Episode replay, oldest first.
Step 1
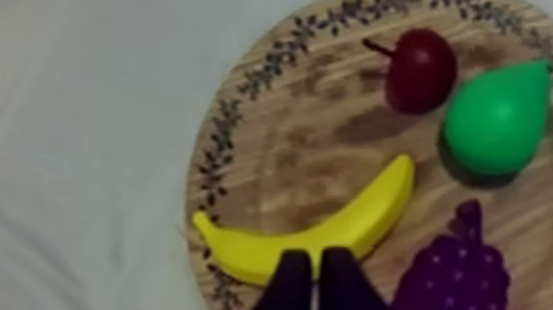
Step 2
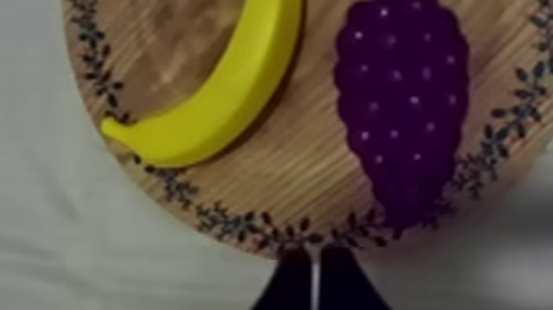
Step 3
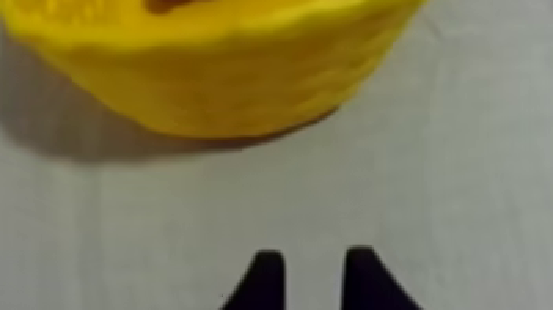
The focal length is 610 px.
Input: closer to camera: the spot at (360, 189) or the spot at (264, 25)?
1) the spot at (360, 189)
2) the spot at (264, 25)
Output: 2
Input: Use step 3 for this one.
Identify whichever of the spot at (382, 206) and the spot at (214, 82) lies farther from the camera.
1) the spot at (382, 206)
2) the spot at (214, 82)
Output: 1
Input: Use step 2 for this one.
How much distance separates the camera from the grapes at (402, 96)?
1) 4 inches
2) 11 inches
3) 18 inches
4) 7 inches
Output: 2
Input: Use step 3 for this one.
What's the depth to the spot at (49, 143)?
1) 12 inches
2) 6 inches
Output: 1
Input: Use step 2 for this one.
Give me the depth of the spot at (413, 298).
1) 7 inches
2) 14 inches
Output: 2
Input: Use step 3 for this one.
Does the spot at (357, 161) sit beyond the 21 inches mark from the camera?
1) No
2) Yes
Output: 1
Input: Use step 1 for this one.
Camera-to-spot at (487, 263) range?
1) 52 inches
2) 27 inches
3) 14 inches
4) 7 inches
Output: 3
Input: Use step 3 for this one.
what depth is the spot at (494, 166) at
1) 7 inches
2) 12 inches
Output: 2
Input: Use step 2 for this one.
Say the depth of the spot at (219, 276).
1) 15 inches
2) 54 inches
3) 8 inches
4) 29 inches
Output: 1
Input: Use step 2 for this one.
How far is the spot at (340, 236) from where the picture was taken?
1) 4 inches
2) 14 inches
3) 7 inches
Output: 2
